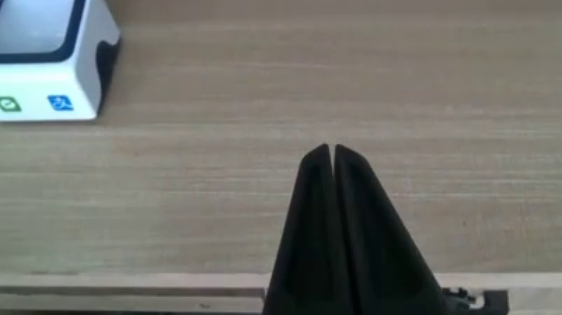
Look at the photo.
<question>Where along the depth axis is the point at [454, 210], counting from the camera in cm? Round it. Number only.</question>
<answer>35</answer>
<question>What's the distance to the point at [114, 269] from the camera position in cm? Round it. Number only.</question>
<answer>32</answer>
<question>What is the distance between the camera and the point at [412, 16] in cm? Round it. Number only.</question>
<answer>49</answer>
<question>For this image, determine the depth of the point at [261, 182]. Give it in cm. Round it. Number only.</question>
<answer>36</answer>
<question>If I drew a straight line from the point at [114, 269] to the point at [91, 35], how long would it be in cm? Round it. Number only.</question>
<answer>21</answer>
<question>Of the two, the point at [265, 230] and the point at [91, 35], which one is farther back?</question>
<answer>point at [91, 35]</answer>
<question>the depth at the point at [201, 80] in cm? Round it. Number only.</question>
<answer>43</answer>
